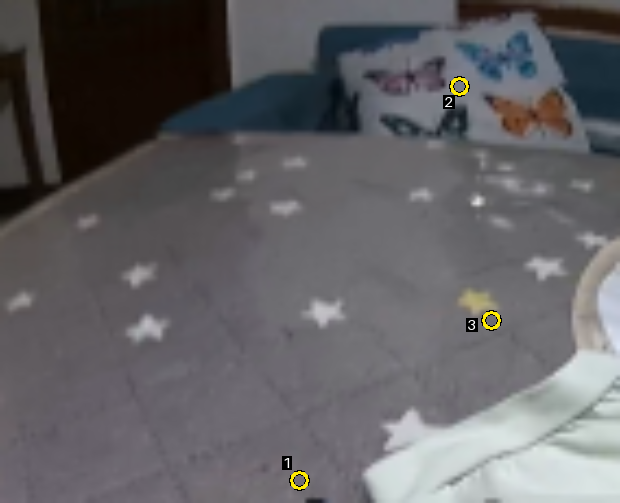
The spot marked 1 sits 203 millimetres from the camera.
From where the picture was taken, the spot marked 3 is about 290 millimetres away.
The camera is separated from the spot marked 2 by 1581 millimetres.
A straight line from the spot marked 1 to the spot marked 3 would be 135 millimetres long.
